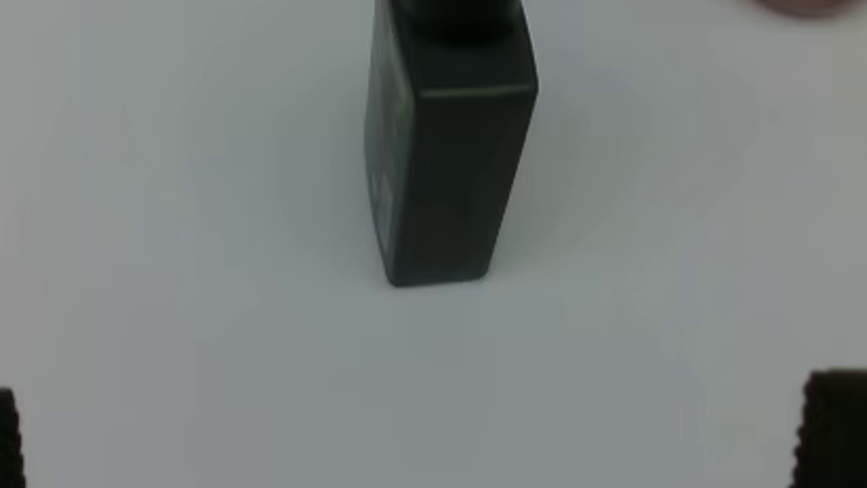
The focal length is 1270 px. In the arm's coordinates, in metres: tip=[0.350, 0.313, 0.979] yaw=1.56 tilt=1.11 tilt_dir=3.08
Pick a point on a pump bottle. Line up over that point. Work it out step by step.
Pump bottle: at (451, 112)
Where the gripper would land: below the picture
Error right in the picture ≈ 0.032 m
Error up in the picture ≈ 0.156 m
Picture right, in the arm's axes = (cos(yaw), sin(yaw)) = (cos(1.56), sin(1.56)) = (0.011, 1.000)
Picture up, in the arm's axes = (-sin(yaw), cos(yaw)) = (-1.000, 0.011)
Move = error right × picture right + error up × picture up = 0.032 × (0.011, 1.000) + 0.156 × (-1.000, 0.011) = (-0.156, 0.034) m
Target = tip + move = (0.350, 0.313) + (-0.156, 0.034) = (0.194, 0.347) m
Distance to move = √((-0.156)² + 0.034²) = 0.160 m
Lined up to begin with (within 0.02 m)? 0.160 ≥ 0.02, so no
